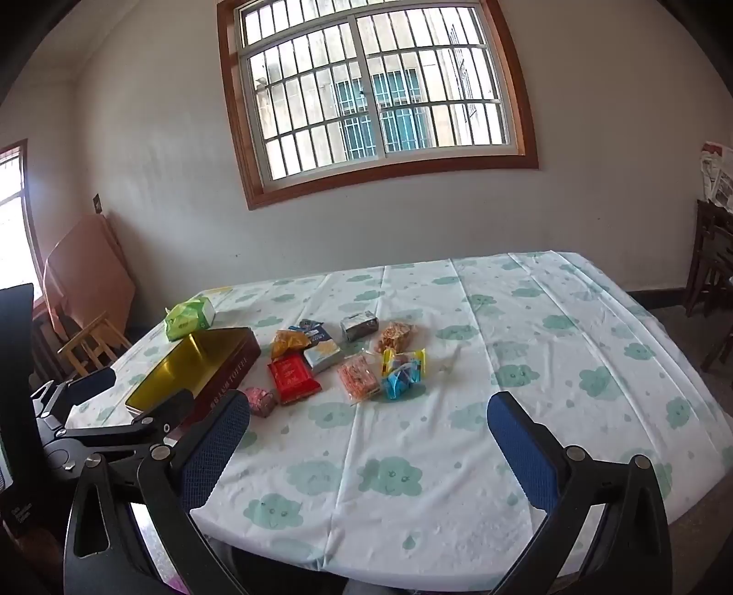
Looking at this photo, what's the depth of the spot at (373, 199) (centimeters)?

130.9 cm

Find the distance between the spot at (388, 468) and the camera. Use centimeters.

25.6 cm

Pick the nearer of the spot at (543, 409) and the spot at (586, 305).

the spot at (543, 409)

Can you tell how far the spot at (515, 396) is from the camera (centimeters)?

30.0 cm

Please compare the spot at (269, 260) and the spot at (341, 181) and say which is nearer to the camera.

the spot at (341, 181)

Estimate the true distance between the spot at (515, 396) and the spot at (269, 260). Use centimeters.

152.8 cm

